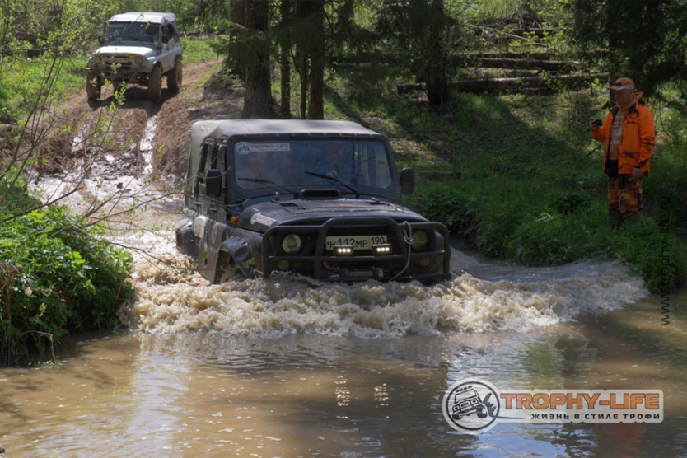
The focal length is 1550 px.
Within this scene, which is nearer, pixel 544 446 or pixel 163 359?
pixel 544 446

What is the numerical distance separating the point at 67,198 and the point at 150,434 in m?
16.9

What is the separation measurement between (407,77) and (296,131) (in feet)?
59.1

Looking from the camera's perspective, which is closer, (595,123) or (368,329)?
(368,329)

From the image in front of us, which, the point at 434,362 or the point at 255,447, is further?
the point at 434,362

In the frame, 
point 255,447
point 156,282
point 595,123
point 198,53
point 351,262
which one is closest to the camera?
point 255,447

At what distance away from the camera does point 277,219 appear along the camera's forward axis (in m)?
13.7

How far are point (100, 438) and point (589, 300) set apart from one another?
8592 mm

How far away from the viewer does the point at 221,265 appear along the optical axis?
15.1 metres

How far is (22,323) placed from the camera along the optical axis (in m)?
12.1

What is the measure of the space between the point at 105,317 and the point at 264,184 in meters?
2.20

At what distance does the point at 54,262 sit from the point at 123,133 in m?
24.8

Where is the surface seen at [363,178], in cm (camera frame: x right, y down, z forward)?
(20, -51, 1569)

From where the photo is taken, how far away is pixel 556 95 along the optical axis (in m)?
43.5

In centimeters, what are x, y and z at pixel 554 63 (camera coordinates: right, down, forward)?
(586, -458, 4312)

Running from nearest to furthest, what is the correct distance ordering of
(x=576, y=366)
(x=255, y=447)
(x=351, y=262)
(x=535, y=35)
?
1. (x=255, y=447)
2. (x=576, y=366)
3. (x=351, y=262)
4. (x=535, y=35)

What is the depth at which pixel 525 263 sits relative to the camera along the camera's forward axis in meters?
20.4

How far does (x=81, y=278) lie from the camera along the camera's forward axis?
13.4 m

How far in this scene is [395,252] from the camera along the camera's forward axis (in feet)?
46.0

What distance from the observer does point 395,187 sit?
15.9 meters

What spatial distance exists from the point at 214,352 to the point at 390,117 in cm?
2930

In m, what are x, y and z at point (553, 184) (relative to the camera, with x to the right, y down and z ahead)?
(3.65, -0.78, 26.93)

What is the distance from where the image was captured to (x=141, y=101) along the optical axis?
4321 centimetres
